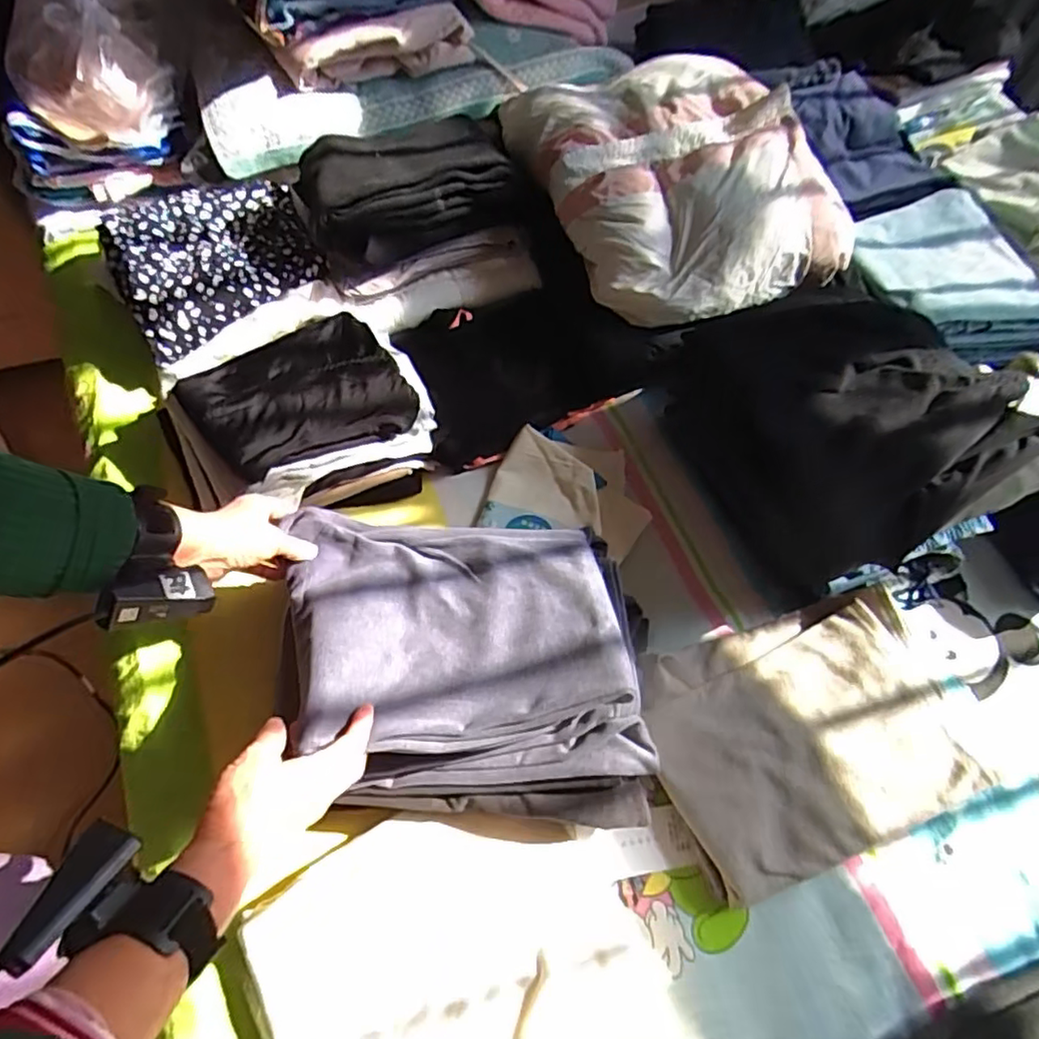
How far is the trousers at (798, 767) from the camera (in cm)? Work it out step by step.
Opposite edges: (666, 795), (930, 670)
Real size ≈ 30.0 cm
Size in pixels = √((930 - 666)² + (795 - 670)²) = 292 px
Focal length ≈ 640 px
Depth = focal length · real size / size in pixels = 640 · 30.0 / 292 = 65.8 cm
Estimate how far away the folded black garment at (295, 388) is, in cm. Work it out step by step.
Opposite edges: (206, 443), (397, 360)
Real size ≈ 25.0 cm
Size in pixels = √((397 - 206)² + (443 - 360)²) = 208 px
Depth = focal length · real size / size in pixels = 640 · 25.0 / 208 = 76.9 cm
